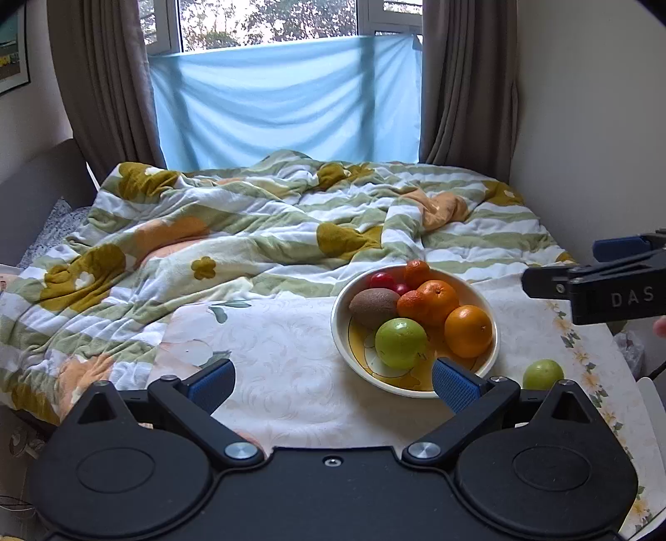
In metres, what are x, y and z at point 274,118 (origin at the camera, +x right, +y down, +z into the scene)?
(-0.281, -0.821, 1.302)

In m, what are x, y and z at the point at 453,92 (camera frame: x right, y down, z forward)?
(0.518, -0.857, 1.068)

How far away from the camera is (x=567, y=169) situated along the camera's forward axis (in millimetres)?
829

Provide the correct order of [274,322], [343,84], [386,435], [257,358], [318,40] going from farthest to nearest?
[343,84] > [318,40] > [274,322] > [257,358] > [386,435]

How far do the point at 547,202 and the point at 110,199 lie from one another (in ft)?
5.407

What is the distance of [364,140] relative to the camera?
1407mm

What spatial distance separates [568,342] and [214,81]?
5.245 ft

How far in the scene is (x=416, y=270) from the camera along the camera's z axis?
380mm

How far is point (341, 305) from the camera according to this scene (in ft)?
1.202

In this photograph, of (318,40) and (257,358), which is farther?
(318,40)

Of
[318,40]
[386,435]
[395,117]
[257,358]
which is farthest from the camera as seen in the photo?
[395,117]

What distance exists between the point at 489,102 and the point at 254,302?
1.374 m

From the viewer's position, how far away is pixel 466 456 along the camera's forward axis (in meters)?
0.056

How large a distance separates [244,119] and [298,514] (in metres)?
1.572

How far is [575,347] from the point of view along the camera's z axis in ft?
1.080

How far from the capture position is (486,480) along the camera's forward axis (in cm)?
4.8

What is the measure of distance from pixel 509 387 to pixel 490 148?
1531 mm

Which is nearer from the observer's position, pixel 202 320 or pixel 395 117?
pixel 202 320

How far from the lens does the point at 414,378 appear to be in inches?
12.50

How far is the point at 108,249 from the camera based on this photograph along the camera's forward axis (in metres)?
0.754

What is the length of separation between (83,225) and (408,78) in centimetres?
150.9

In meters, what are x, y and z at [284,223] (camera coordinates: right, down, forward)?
(-0.135, -0.188, 0.846)

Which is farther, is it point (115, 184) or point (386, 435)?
point (115, 184)
